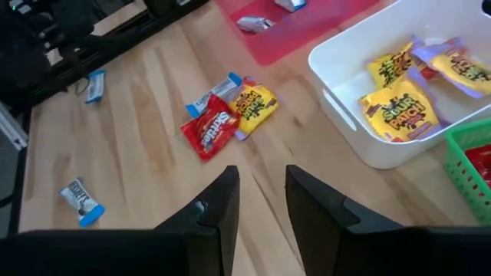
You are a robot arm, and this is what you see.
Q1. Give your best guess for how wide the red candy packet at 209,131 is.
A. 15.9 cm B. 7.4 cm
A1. B

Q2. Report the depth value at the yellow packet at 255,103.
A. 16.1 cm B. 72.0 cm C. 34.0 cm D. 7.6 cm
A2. C

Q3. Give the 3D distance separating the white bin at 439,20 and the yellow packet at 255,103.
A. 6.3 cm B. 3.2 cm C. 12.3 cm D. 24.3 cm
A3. D

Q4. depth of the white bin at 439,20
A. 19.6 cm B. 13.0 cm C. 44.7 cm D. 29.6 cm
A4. D

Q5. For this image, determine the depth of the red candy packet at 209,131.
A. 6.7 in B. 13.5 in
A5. B

